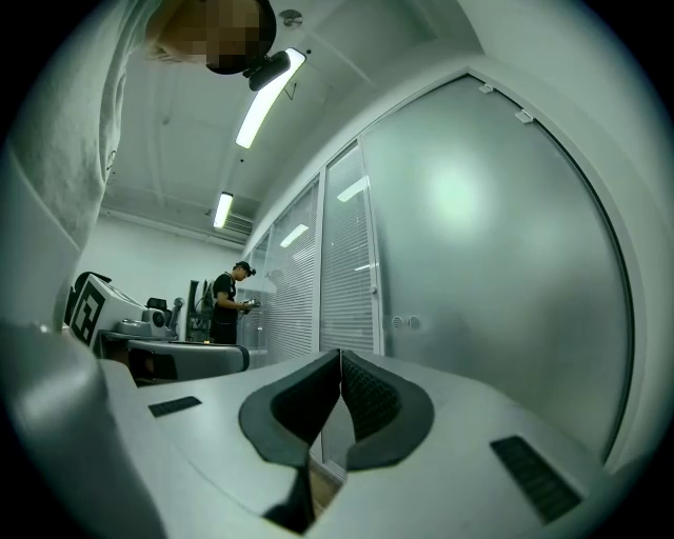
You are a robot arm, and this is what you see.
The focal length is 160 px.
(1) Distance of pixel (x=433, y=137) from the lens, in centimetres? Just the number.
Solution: 56.5
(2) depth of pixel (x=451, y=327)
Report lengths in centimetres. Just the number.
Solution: 42.5
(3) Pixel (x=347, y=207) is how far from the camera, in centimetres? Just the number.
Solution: 93.2
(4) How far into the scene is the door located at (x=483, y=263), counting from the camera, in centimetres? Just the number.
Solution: 38.7
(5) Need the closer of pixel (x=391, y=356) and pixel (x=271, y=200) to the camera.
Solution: pixel (x=391, y=356)
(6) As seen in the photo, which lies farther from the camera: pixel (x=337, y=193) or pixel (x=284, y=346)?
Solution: pixel (x=284, y=346)
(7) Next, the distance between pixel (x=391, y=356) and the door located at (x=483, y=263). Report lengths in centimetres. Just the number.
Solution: 45.9
